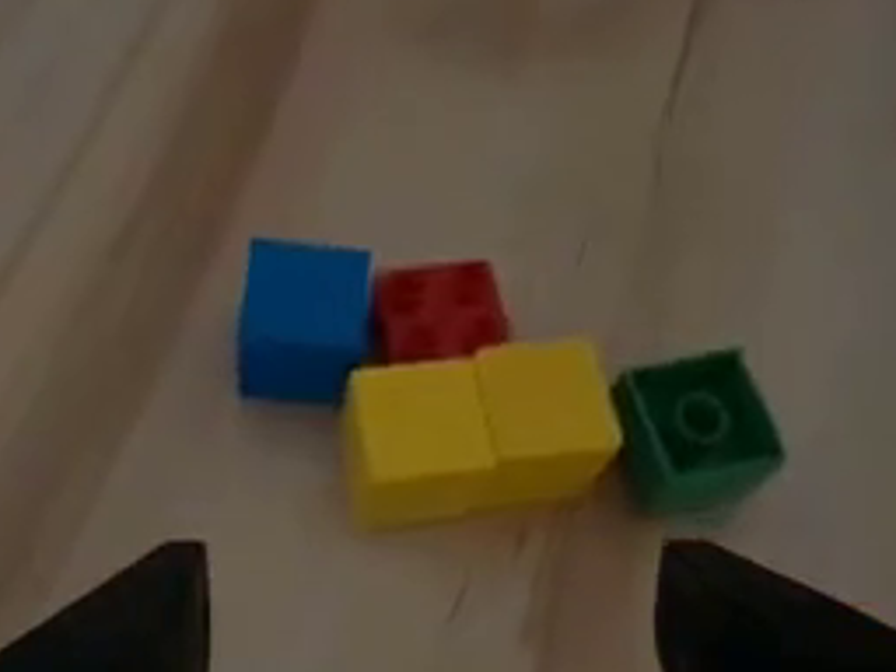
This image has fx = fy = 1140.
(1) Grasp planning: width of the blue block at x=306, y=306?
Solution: 3.1 centimetres
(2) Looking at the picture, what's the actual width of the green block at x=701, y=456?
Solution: 3.7 centimetres
